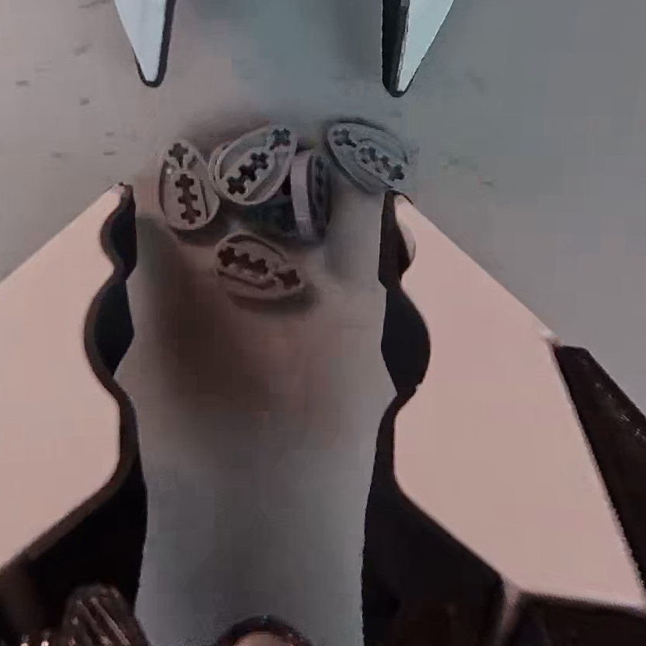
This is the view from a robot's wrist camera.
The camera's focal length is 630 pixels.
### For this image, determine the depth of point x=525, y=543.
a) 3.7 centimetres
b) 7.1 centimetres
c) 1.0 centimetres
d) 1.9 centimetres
b) 7.1 centimetres

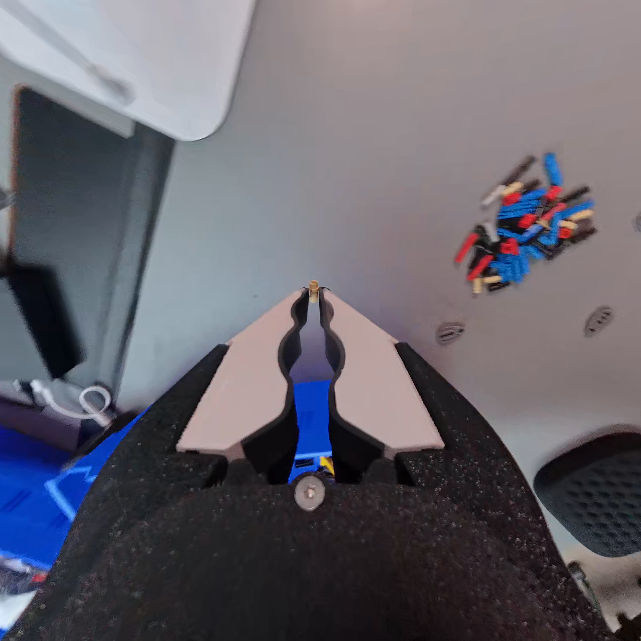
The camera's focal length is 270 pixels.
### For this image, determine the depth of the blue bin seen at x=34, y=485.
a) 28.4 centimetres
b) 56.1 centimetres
a) 28.4 centimetres

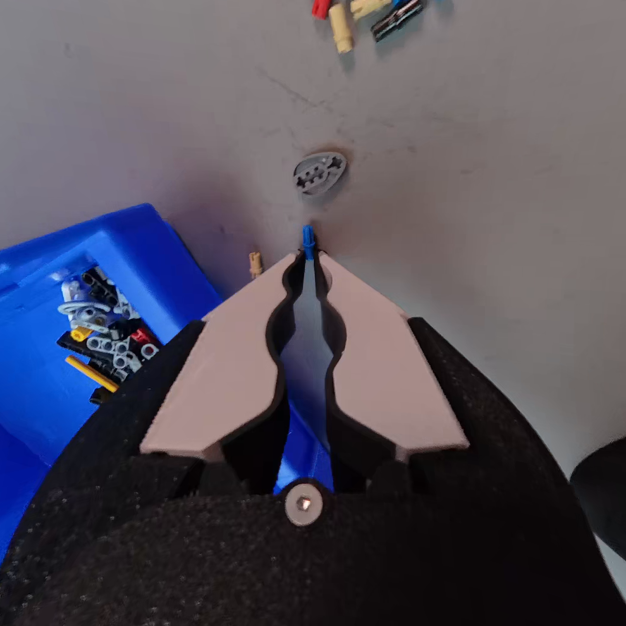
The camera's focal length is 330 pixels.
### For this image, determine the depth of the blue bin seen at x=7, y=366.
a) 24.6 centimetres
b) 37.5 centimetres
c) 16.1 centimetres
a) 24.6 centimetres

